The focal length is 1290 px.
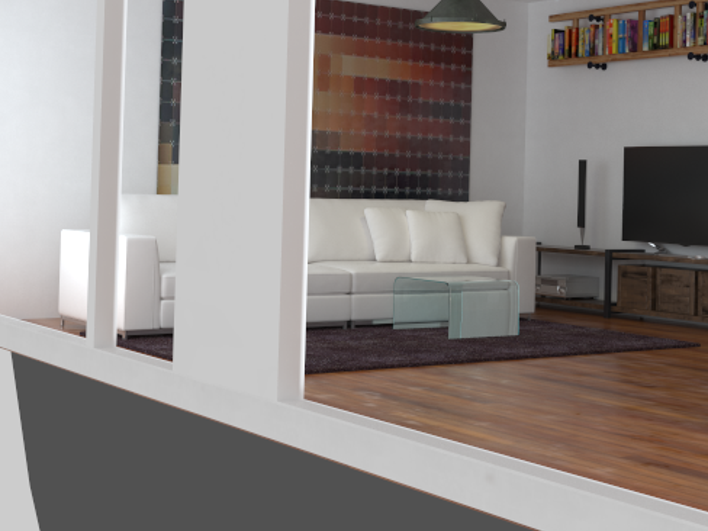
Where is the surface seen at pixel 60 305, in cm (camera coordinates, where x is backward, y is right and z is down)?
(-800, -181, 24)

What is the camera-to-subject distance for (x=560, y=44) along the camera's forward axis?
10.1 meters

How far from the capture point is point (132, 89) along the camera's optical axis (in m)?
8.71

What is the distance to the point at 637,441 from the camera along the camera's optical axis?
4764mm

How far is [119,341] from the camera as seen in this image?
7.16m

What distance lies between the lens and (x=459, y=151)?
1033 centimetres

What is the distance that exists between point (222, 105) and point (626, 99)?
5712 mm

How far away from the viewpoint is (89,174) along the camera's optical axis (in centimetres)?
858

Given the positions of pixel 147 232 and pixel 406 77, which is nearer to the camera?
pixel 147 232

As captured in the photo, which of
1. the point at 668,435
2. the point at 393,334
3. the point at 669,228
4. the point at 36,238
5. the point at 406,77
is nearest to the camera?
the point at 668,435

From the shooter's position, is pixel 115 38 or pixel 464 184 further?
pixel 464 184

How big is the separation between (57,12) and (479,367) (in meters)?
3.81

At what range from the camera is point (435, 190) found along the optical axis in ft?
33.5

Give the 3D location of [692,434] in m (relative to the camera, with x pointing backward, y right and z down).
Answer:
(-4.94, 1.29, 0.64)

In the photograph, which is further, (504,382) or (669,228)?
(669,228)

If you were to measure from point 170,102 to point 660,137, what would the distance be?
3.62 metres

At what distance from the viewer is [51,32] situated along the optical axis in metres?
8.36

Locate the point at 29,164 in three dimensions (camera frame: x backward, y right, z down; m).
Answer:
(-8.35, -2.10, -0.66)

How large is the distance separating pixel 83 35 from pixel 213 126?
159 inches

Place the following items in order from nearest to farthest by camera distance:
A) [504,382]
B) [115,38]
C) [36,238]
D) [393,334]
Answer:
[115,38] < [504,382] < [393,334] < [36,238]

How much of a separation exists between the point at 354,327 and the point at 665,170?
2.67 m

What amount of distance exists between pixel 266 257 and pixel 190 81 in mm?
887

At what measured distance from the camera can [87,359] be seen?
6.01 metres
